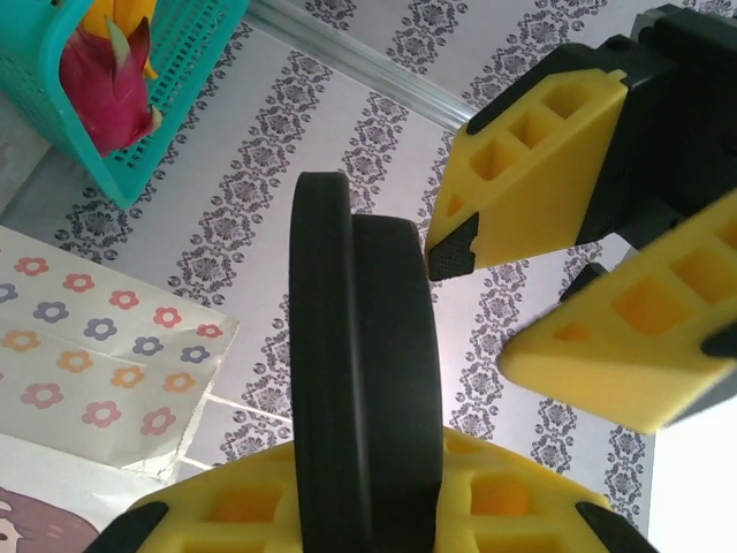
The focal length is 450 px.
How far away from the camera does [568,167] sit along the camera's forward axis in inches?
4.69

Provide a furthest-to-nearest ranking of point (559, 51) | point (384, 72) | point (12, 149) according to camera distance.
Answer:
1. point (384, 72)
2. point (12, 149)
3. point (559, 51)

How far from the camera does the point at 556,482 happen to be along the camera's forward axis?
0.222 feet

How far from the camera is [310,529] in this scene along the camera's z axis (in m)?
0.054

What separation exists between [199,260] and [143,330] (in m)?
0.342

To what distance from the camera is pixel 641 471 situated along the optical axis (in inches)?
27.50

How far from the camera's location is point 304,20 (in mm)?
674

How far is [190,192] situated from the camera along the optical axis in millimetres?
580

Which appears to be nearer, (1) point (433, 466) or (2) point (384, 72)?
(1) point (433, 466)

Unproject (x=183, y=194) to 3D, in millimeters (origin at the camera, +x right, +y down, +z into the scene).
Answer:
(-237, -112, 577)

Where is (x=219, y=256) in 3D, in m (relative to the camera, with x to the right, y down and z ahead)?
(-0.189, -0.032, 0.571)

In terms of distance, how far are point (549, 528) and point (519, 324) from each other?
67.1 centimetres

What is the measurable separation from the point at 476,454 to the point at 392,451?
0.073 ft

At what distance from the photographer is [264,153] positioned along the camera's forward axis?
63.0 cm

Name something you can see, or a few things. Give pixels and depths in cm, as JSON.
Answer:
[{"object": "teal basket", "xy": [180, 80], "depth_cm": 53.5}]

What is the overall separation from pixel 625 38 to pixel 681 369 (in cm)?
8.9

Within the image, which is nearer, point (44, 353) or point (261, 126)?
point (44, 353)

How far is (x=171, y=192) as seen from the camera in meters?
0.572
